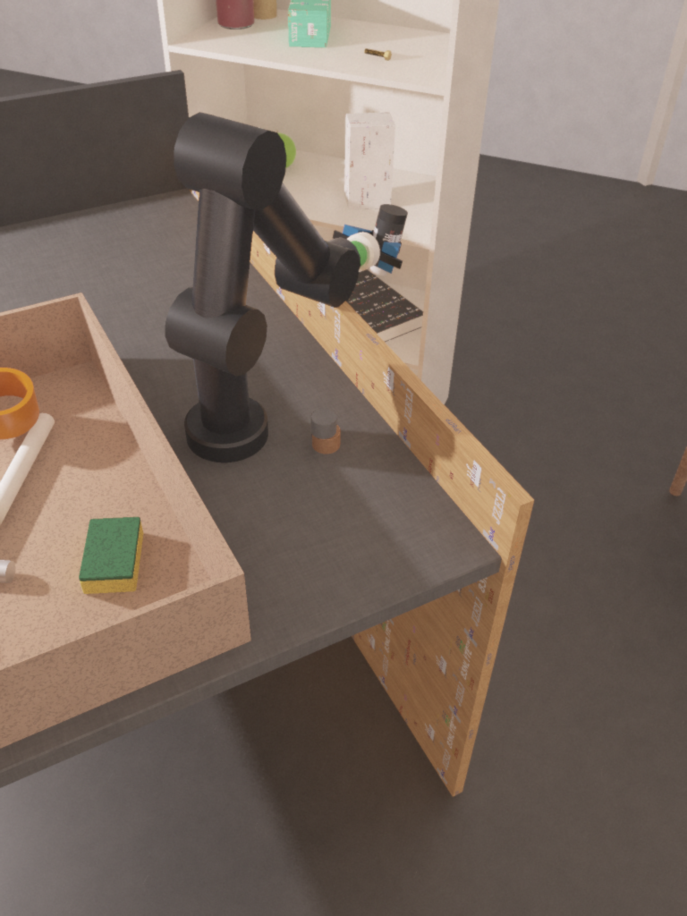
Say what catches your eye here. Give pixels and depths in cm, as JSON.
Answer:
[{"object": "sponge", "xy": [111, 555], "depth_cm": 99.6}]

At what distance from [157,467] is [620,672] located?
105.9cm

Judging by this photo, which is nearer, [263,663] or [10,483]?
[263,663]

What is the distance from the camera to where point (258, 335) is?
1076mm

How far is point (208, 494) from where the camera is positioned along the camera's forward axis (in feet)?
3.67

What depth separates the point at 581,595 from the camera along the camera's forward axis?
71.01 inches

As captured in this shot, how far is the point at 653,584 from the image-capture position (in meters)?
1.83

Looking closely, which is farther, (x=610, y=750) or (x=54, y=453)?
(x=610, y=750)

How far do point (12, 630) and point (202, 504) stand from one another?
0.26 m

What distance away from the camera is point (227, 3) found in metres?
1.65

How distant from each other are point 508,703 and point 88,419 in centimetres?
94.9

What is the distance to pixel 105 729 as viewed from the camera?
87.4cm

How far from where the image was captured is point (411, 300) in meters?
2.07

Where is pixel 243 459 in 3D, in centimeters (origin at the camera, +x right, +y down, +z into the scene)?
(-13.8, 0.2, 116.2)

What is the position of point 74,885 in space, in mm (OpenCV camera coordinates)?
(-434, 690, 1361)

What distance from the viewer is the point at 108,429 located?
3.952 ft

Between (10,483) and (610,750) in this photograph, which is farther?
(610,750)

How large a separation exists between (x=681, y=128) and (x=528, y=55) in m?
0.62
